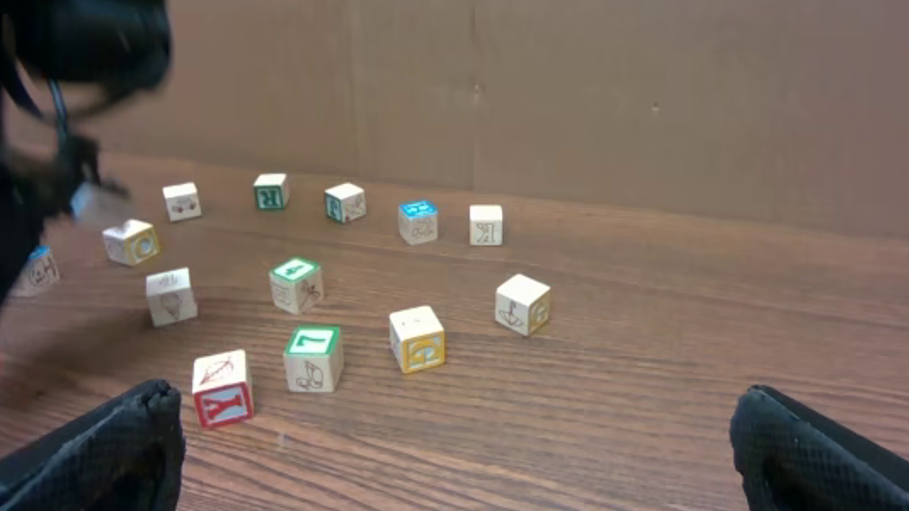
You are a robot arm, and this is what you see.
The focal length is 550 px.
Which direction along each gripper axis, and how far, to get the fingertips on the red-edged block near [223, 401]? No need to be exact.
14 centimeters to the left / 16 centimeters down / 17 centimeters forward
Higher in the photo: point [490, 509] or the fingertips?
the fingertips
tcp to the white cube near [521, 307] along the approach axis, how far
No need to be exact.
around 26 centimeters
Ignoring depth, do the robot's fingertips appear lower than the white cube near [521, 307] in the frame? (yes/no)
yes
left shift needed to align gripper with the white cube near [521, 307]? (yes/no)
no
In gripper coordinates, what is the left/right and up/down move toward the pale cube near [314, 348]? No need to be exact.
10 centimeters to the left / 15 centimeters down
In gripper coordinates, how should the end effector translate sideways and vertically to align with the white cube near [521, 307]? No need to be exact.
4 centimeters to the right / 16 centimeters down
